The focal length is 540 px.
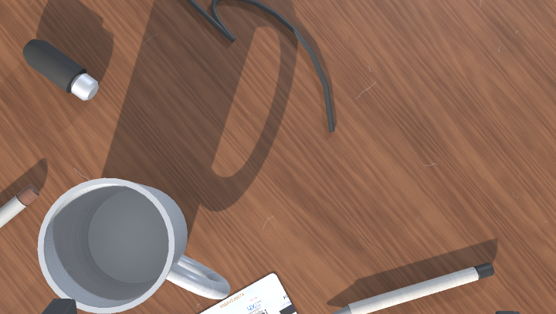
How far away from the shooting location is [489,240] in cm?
40.1

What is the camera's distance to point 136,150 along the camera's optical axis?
1.256 feet

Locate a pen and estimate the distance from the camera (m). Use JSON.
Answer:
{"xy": [414, 292], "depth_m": 0.383}

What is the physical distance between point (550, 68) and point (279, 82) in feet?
0.68

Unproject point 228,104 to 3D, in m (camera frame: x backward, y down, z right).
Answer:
(-0.392, -0.038, -0.036)

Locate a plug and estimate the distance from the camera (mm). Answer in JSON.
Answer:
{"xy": [59, 69], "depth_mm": 363}

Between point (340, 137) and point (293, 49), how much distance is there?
73 millimetres

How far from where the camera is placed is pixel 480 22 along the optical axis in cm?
41.6

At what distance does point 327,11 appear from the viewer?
0.41 meters

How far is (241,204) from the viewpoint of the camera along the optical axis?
38.6cm

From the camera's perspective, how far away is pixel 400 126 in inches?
15.85

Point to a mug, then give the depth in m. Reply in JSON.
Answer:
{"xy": [119, 247], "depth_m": 0.372}

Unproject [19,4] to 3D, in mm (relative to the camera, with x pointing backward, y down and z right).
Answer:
(-384, -109, -184)

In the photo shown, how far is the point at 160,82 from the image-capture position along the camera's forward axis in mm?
389

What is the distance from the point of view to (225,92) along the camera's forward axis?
0.39m

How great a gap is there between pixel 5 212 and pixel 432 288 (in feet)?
0.97
